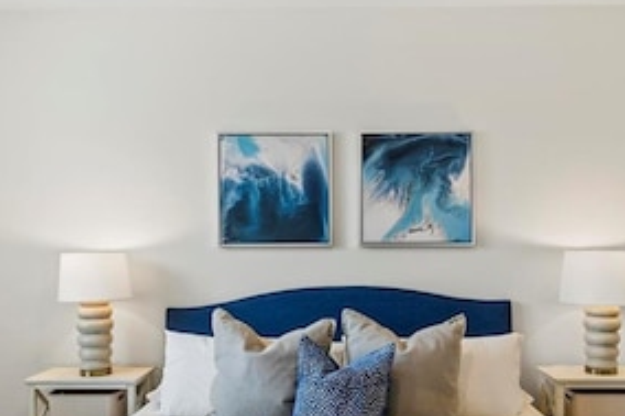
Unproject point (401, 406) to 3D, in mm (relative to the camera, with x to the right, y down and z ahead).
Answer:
(364, 802, 2587)

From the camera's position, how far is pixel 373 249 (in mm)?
3639

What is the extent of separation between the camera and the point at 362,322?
121 inches

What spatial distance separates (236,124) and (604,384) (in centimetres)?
235

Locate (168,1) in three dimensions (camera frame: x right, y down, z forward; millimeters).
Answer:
(-763, -1101, 3648)

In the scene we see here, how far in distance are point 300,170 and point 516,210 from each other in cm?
122

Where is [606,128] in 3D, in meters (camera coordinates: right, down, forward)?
(1.64, -0.43, 3.60)

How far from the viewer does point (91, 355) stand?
3420 millimetres

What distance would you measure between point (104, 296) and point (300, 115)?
1418 millimetres

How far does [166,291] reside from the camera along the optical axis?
12.2ft

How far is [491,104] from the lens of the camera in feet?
12.0

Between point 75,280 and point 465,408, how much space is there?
6.67 feet

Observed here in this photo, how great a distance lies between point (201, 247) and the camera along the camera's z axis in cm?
371

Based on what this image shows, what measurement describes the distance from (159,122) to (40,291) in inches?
45.8

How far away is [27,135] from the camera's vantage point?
3.80m

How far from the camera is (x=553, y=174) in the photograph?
3.60 metres

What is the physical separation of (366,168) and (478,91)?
2.49 ft

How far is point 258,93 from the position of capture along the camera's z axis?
12.2 feet
